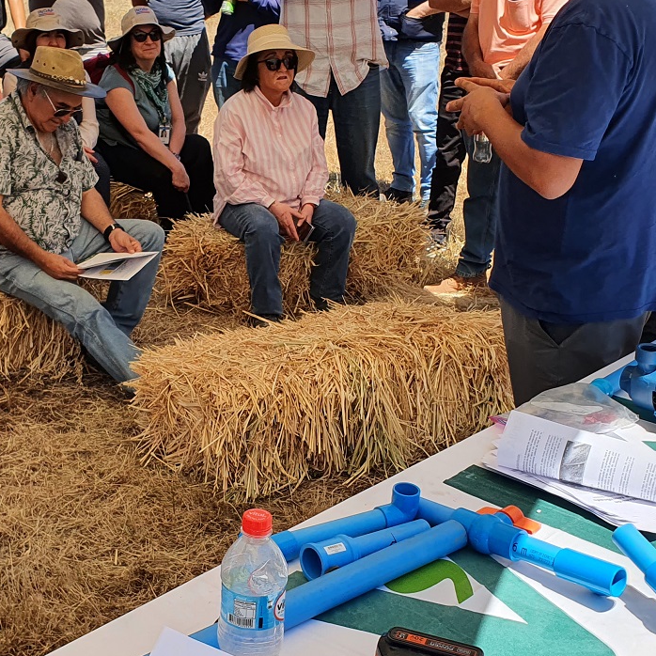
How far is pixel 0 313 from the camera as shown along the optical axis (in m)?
3.88

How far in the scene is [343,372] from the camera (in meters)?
3.38

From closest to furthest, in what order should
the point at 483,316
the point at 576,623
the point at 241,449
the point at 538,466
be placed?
the point at 576,623 < the point at 538,466 < the point at 241,449 < the point at 483,316

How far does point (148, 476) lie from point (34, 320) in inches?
38.5

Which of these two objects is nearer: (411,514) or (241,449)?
(411,514)

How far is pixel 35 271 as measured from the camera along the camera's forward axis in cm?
388

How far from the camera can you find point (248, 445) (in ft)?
10.7

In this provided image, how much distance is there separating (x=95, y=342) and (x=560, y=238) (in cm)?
222

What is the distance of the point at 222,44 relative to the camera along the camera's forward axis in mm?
6235

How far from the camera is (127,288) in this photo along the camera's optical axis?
13.5 feet

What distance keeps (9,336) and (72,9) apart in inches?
78.4

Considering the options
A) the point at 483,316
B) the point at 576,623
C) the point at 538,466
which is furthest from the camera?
the point at 483,316

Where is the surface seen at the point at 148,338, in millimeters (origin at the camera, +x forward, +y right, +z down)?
(4486, -805, 49)

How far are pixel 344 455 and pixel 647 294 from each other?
149 cm

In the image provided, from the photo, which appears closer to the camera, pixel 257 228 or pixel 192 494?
pixel 192 494

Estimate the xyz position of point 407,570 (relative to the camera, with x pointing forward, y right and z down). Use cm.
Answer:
(157, 12, 37)

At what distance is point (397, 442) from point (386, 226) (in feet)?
5.67

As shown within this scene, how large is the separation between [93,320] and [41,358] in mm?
339

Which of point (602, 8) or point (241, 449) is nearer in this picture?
point (602, 8)

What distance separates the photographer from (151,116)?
5331mm

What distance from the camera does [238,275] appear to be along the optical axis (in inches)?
184

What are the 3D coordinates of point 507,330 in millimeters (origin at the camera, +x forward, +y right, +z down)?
(2467, 429, 6)

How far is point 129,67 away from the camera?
5308 mm
